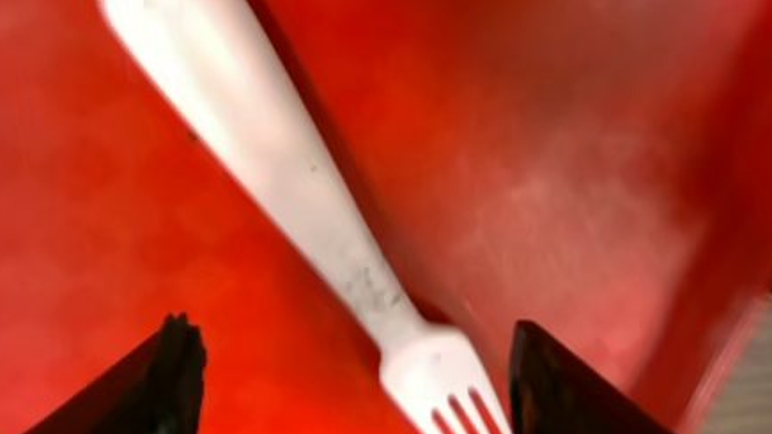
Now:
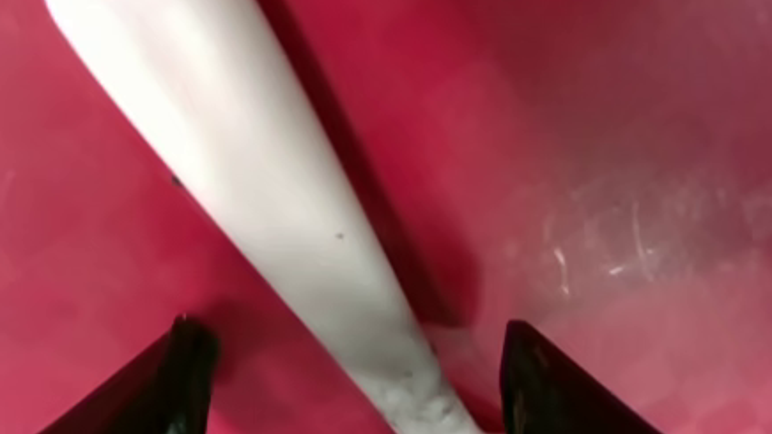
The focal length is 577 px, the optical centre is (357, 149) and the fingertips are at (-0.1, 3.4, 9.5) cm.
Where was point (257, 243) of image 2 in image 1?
[254, 175]
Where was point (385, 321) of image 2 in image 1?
[346, 229]
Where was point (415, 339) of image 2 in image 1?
[371, 247]
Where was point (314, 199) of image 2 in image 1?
[296, 143]
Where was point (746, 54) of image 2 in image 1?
[588, 31]
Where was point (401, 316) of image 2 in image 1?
[358, 226]
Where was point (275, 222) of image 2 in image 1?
[268, 161]
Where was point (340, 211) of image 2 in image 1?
[315, 152]
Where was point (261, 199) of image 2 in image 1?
[257, 146]
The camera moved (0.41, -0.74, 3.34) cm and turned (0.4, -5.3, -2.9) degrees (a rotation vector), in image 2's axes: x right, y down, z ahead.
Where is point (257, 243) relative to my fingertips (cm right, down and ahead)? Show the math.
Match in image 1: (254, 175)
Lens distortion: small
With the camera's turn undone = (254, 175) rotated by (-0.4, 5.3, 2.9) degrees = (307, 175)
Disparity in y = 175 − 243 = -68 px
Pixels from centre = 175 − 149 = 26 px
Depth = (focal length × move down − pixels from centre × move ahead) ÷ disparity = (577 × (-0.74) − 26 × 3.34) ÷ (-68) = (-426.98 − 86.84) ÷ (-68) = -513.82 ÷ (-68) = 7.6 cm
Right of the camera = (x − centre x) × depth ÷ focal length = (257 − 357) × 7.6 ÷ 577 = -1.3 cm
Down from the camera = (y − centre y) × depth ÷ focal length = (243 − 149) × 7.6 ÷ 577 = 1.2 cm
Offset = (right, down, depth) − fingertips = (-1.3, 1.2, 7.6) − (-0.1, 3.4, 9.5) = (-1.2, -2.2, -1.9) cm
Would closing now pinch that exact spot? no
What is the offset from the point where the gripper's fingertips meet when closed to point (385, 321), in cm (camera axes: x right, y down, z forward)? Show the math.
Match in image 1: (346, 229)
Lens distortion: small
With the camera's turn undone = (346, 229) rotated by (-0.4, 5.3, 2.9) degrees = (395, 234)
Disparity in y = 234 − 321 = -87 px
Pixels from centre = 234 − 149 = 85 px
Depth = (focal length × move down − pixels from centre × move ahead) ÷ disparity = (577 × (-0.74) − 85 × 3.34) ÷ (-87) = (-426.98 − 283.9) ÷ (-87) = -710.88 ÷ (-87) = 8.2 cm
Right of the camera = (x − centre x) × depth ÷ focal length = (385 − 357) × 8.2 ÷ 577 = 0.4 cm
Down from the camera = (y − centre y) × depth ÷ focal length = (321 − 149) × 8.2 ÷ 577 = 2.4 cm
Offset = (right, down, depth) − fingertips = (0.4, 2.4, 8.2) − (-0.1, 3.4, 9.5) = (0.5, -1.0, -1.3) cm
Would closing now pinch that exact spot? maybe
